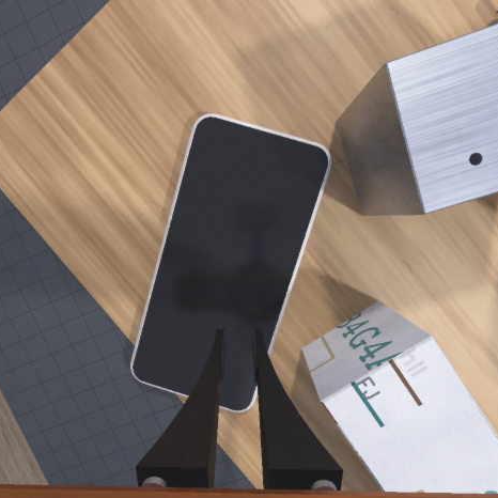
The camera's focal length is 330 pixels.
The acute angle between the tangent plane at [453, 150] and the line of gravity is 90°.
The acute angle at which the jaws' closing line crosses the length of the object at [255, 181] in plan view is 74°.
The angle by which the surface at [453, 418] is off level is 0°.
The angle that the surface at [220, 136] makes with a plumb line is 90°.
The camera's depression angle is 84°.
